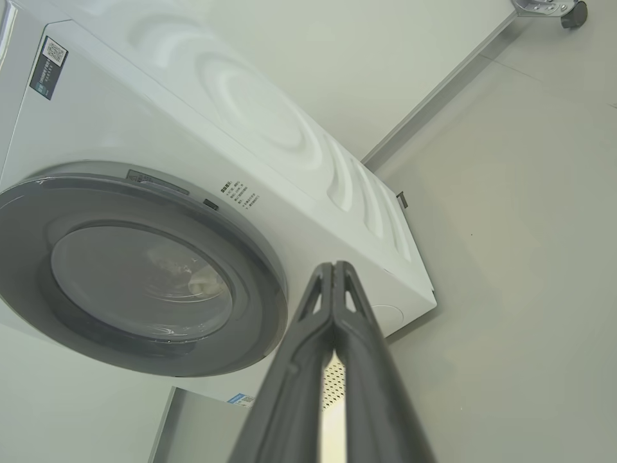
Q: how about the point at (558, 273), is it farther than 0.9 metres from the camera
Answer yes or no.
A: No.
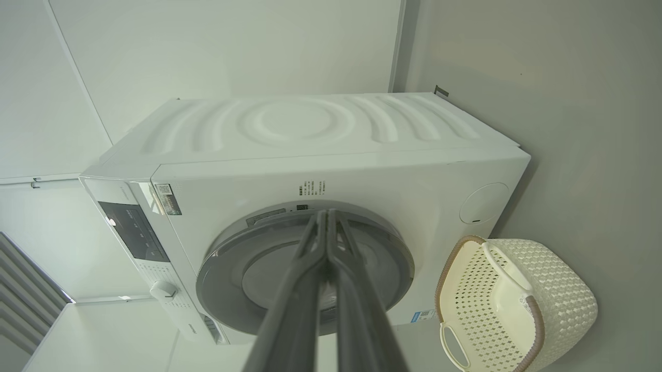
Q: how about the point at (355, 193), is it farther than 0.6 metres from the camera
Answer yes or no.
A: No.
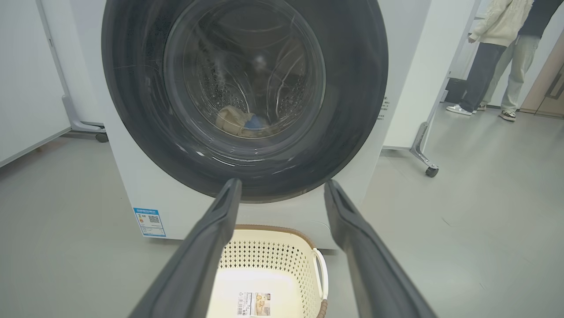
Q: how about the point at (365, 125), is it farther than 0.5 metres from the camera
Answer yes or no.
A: No.
